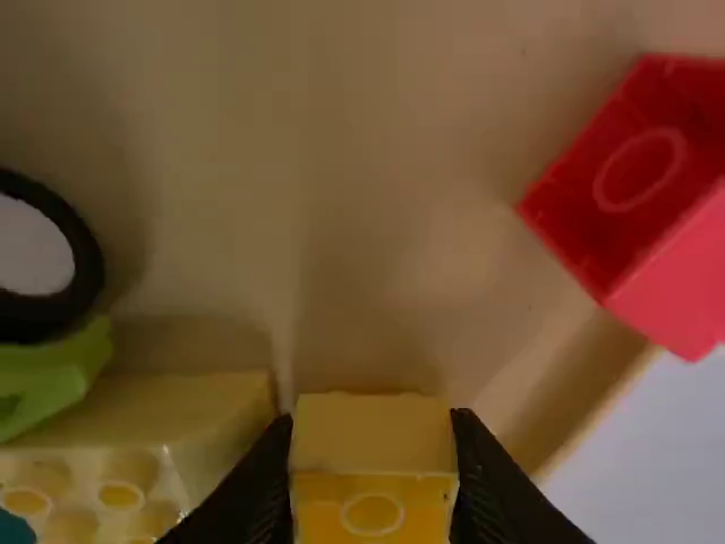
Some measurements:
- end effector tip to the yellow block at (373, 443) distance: 0.7 inches
